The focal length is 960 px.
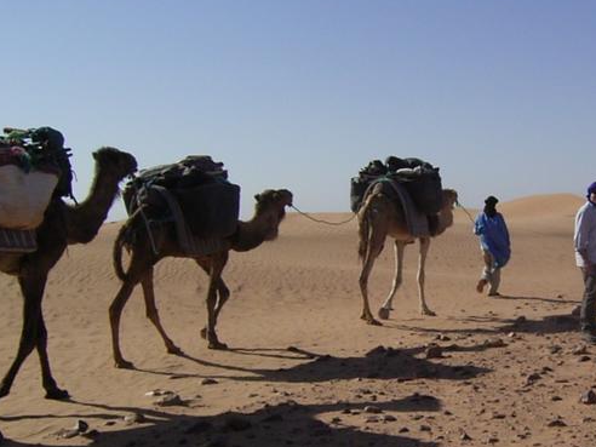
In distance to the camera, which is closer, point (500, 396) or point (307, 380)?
point (500, 396)

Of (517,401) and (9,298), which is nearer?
(517,401)

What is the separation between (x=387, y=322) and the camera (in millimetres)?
14745

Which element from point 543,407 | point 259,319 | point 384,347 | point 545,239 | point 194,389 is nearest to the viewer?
point 543,407

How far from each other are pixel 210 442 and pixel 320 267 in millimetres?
15447

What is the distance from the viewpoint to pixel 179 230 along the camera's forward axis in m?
11.8

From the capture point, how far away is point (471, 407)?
8.38 meters

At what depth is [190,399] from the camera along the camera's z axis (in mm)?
9769

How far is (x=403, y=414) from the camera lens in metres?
8.32

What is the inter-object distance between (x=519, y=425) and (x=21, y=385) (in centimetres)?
587

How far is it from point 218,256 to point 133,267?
1388 millimetres

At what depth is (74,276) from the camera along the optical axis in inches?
815

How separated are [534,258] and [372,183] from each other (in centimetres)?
1286

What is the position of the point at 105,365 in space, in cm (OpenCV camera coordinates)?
(-232, 174, 1209)

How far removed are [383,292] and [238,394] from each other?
9845mm

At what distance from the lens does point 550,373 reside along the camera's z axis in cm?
953

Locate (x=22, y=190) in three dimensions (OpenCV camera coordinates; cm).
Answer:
(-245, -29, 899)

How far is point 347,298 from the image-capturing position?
61.3ft

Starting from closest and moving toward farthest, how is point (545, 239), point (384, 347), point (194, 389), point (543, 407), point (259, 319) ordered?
point (543, 407), point (194, 389), point (384, 347), point (259, 319), point (545, 239)

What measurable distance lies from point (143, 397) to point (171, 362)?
2.04 meters

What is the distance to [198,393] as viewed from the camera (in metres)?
10.0

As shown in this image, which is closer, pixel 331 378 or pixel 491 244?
pixel 331 378

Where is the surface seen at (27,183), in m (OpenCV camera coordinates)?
(-2.41, -0.36, 9.02)
